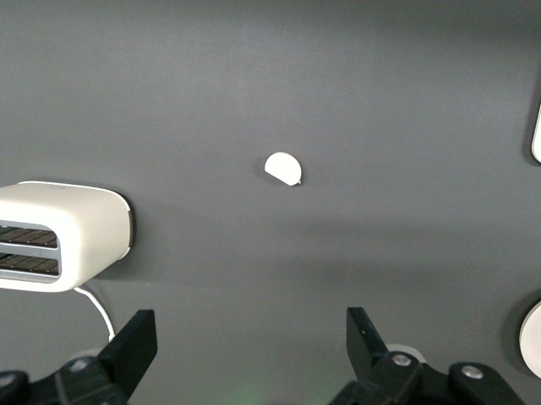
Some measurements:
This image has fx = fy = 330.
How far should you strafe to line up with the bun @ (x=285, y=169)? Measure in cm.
2.9 cm to the right

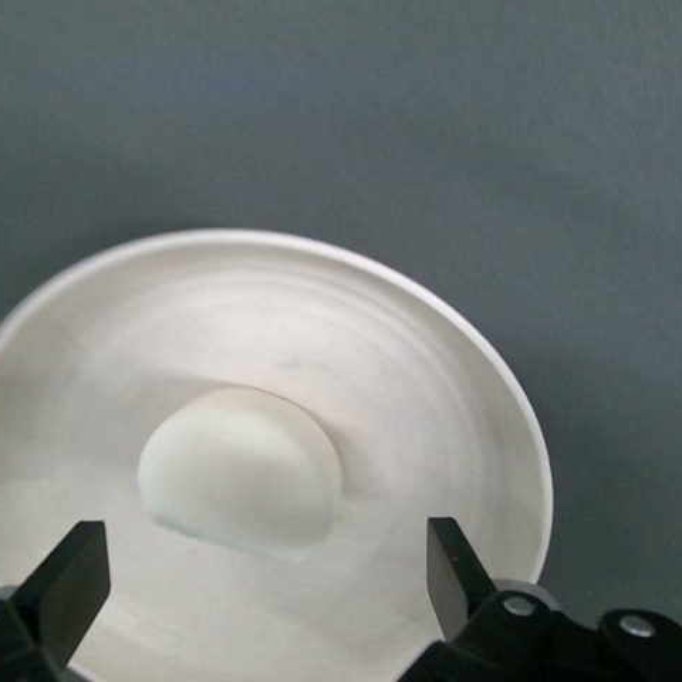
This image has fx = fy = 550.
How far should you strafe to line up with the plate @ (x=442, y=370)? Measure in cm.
5.5 cm to the right

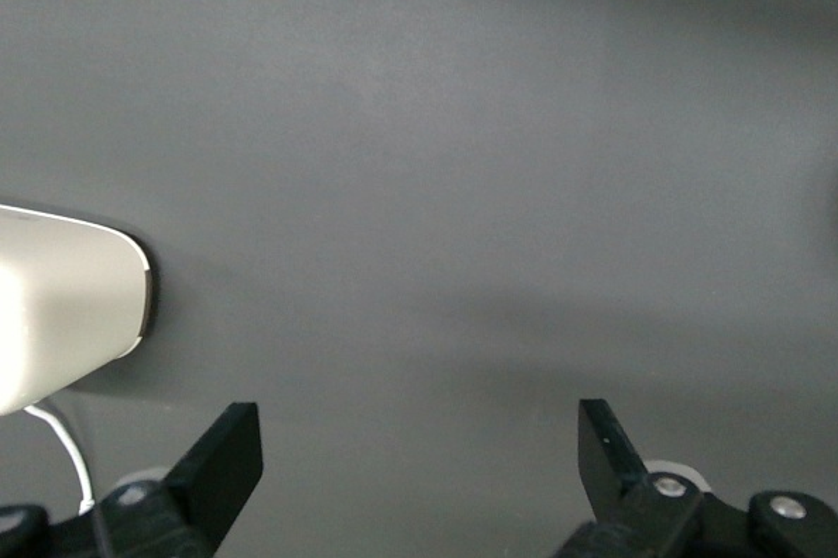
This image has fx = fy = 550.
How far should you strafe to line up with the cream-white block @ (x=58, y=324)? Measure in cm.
30.0 cm to the left

